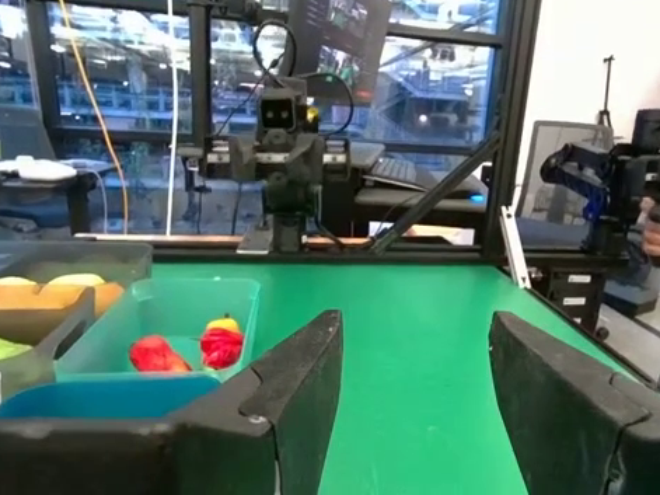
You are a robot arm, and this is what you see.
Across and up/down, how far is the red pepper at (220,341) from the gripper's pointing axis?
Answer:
15.7 centimeters left / 16.9 centimeters down
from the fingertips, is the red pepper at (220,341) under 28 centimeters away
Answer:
no
